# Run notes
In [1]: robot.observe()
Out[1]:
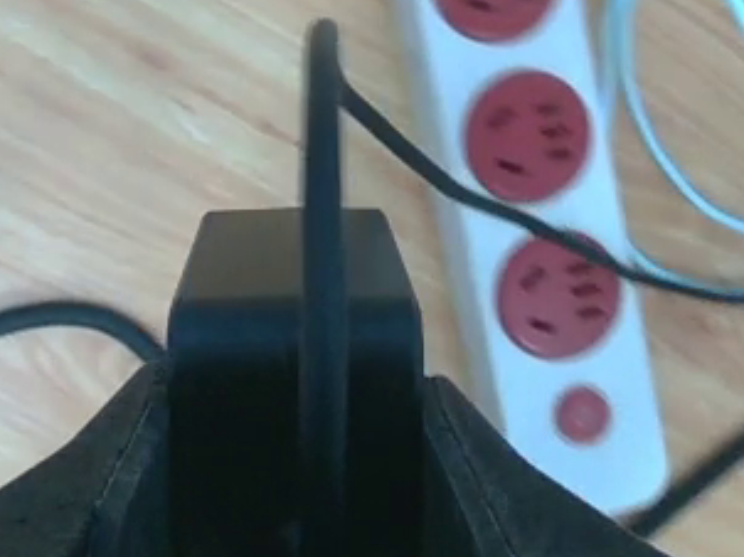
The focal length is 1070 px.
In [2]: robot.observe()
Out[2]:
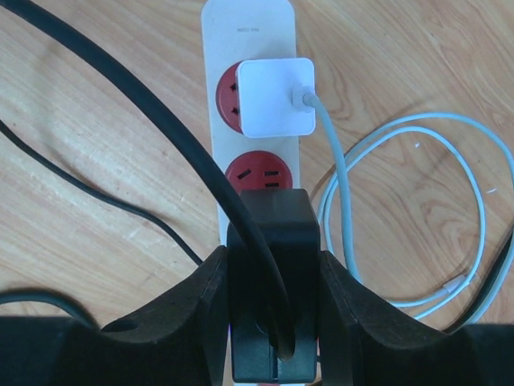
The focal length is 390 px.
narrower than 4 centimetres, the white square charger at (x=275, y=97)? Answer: Yes
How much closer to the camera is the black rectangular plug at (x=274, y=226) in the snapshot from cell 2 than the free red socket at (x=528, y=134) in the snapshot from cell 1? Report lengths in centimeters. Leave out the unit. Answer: 16.7
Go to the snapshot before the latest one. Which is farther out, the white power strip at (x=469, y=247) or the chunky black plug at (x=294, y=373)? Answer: white power strip
